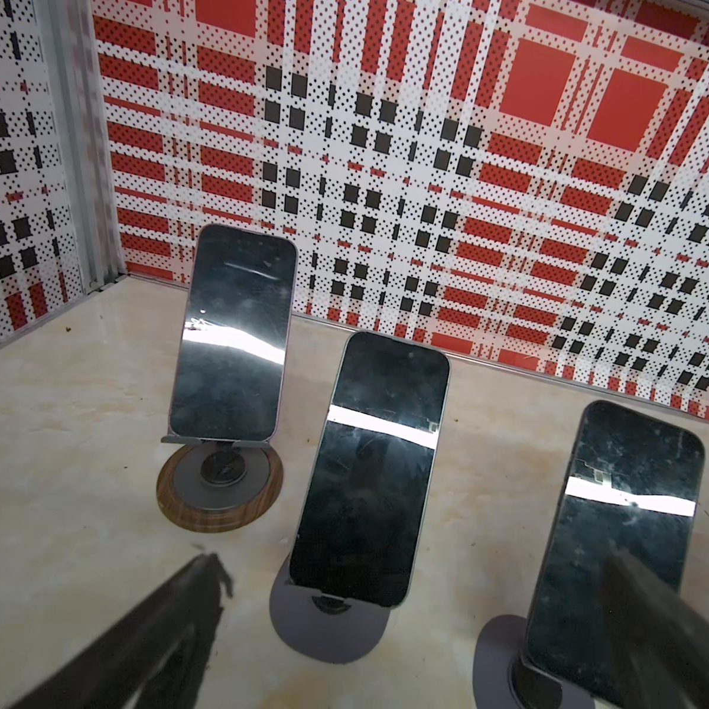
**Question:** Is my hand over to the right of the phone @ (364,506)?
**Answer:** Yes.

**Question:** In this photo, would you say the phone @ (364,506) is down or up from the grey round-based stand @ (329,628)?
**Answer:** up

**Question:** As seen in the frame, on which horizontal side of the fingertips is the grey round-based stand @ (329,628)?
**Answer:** left

